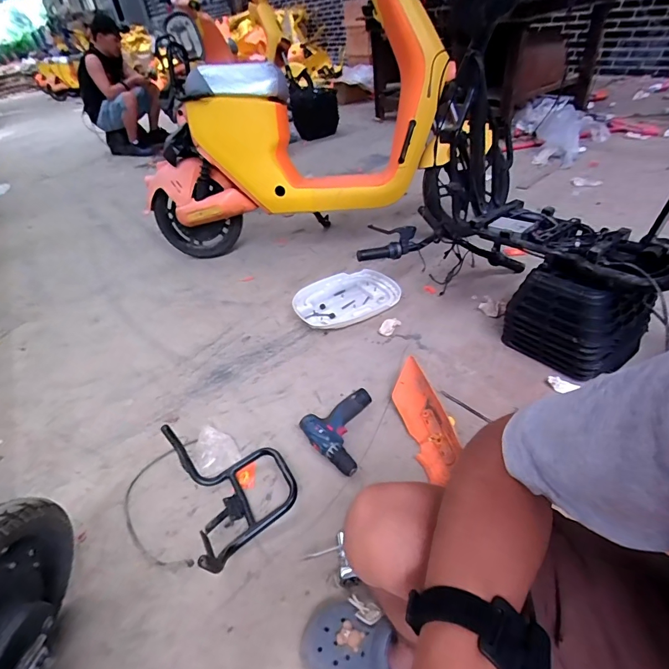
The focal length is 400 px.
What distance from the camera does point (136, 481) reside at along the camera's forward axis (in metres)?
0.94

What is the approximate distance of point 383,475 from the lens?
0.89 meters

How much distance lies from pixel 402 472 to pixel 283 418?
1.094 ft

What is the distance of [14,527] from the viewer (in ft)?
1.82

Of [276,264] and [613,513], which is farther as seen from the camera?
[276,264]

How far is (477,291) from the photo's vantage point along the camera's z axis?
144.3cm

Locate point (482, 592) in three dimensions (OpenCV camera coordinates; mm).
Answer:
(97, 170, 265)

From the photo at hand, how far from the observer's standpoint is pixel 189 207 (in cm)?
160.6

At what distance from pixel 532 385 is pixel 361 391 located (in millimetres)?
441

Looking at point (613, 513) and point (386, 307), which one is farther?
point (386, 307)

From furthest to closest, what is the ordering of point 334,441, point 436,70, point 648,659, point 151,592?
point 436,70
point 334,441
point 151,592
point 648,659

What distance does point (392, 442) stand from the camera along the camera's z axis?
950 millimetres

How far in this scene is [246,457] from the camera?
920 millimetres

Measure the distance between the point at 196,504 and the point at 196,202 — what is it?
3.872ft

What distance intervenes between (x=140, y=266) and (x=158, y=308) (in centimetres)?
41.3

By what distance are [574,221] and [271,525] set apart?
1075 mm

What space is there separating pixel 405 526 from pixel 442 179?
1666 mm

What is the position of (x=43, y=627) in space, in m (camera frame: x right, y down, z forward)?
(-0.427, 0.430, 0.590)

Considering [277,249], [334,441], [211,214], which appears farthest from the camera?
[277,249]

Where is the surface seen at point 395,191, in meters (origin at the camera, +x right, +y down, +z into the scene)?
(0.238, -0.556, 1.563)

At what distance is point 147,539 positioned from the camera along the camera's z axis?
0.83m

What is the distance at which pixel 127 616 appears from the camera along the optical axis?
2.376 feet
